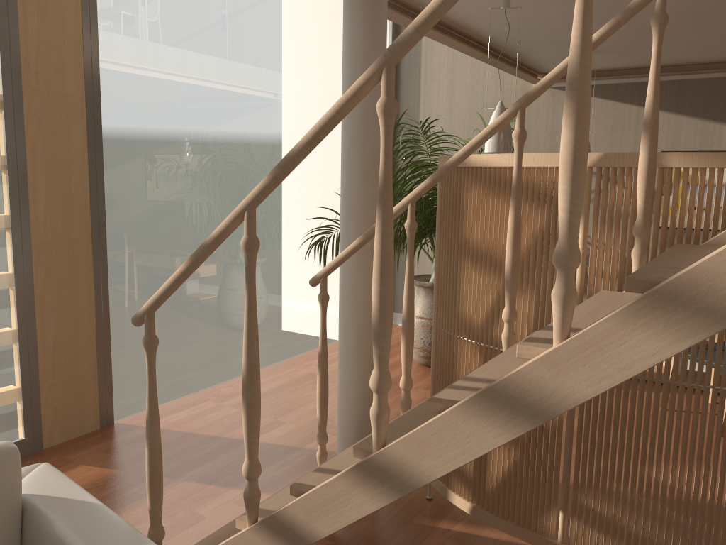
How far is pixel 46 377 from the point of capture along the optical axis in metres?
3.49

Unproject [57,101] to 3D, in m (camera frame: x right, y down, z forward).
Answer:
(-1.65, -0.92, 3.40)

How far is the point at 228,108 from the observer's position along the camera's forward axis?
4.49 meters

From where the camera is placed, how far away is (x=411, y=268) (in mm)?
2491

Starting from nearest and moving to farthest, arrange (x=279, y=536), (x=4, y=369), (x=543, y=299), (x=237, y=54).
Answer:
1. (x=279, y=536)
2. (x=543, y=299)
3. (x=4, y=369)
4. (x=237, y=54)

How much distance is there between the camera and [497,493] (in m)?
2.62

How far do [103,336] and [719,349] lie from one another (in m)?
3.22

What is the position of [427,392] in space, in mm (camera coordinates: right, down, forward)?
(469, 874, 4597)

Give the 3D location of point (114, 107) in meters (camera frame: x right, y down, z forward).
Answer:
(-1.47, -0.97, 3.71)

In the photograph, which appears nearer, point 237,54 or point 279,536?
point 279,536

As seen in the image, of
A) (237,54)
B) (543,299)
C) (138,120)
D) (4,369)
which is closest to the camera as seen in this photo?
(543,299)

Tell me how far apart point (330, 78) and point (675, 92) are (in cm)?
285

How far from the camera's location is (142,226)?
3.96 meters

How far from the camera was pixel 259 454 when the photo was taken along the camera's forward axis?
3.51 meters

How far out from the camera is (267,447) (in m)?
3.61

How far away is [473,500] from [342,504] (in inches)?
51.9

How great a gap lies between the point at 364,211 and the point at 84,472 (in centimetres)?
200

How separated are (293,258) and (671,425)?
3.58 m

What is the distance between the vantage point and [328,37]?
5412 millimetres

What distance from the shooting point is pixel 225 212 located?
15.0 ft

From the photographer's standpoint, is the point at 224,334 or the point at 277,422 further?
the point at 224,334

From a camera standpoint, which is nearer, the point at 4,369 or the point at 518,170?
the point at 518,170

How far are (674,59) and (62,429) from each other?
4.98m
